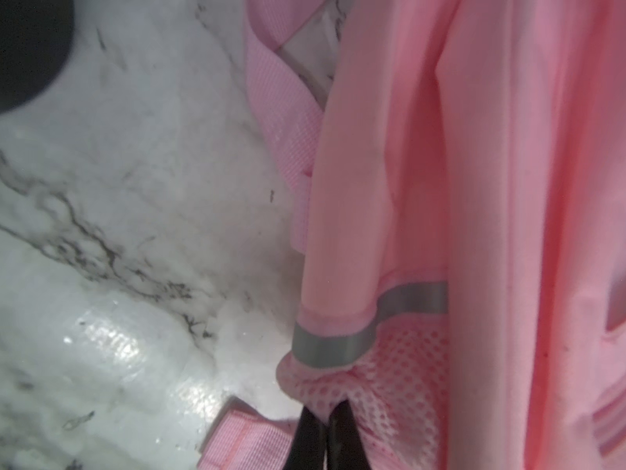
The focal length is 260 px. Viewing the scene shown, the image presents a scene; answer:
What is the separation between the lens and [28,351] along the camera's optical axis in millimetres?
93

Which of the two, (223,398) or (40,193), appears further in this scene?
(223,398)

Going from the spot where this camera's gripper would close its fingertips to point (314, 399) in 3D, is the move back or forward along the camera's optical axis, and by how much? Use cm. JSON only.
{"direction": "back", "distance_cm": 1.8}

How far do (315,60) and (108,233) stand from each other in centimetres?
10.4

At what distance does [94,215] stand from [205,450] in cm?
10.2

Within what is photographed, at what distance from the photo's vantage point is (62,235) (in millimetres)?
93

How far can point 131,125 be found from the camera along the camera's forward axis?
96 millimetres

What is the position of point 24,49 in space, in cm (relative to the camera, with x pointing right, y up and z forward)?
(-8.8, 5.3, 8.1)

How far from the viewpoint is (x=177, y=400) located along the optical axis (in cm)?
11.0

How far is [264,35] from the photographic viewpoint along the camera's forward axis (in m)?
0.104

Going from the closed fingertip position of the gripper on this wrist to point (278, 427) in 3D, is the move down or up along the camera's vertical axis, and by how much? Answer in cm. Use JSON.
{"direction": "down", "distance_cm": 3.5}

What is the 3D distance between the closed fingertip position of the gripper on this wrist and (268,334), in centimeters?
3.4

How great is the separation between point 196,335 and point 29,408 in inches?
2.29

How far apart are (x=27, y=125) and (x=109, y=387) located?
91mm

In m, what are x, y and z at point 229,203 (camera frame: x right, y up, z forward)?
(-0.035, 0.012, 0.109)

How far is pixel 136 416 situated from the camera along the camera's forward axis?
0.106 meters

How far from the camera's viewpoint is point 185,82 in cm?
10.0

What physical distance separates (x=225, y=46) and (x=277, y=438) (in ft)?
0.530

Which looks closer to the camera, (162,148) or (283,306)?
(162,148)

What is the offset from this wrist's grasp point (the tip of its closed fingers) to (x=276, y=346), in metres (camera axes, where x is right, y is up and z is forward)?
(-0.018, 0.003, 0.026)

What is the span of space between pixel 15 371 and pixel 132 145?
0.084 m

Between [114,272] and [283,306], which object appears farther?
[283,306]

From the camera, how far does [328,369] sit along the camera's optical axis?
8.5cm

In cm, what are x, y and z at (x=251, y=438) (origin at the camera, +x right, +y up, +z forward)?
(-2.8, -8.8, 12.1)

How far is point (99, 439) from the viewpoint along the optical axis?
0.102 m
